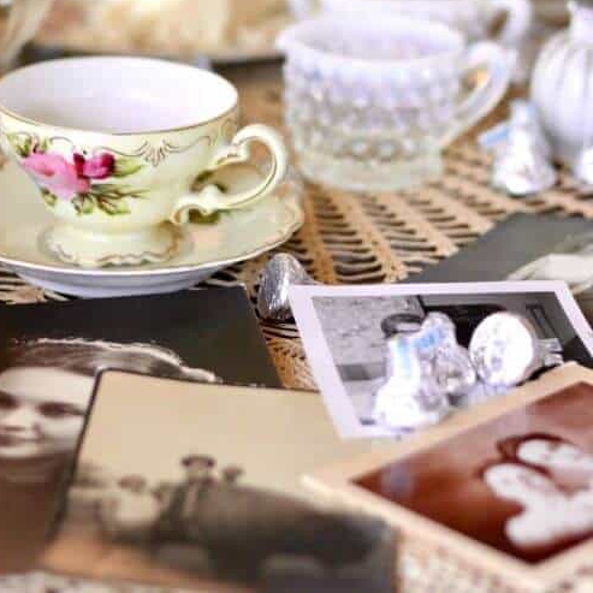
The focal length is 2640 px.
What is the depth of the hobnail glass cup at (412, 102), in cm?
117.3
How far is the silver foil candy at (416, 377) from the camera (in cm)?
94.5
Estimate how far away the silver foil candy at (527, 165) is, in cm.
117.3
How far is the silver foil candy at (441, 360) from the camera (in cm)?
96.6
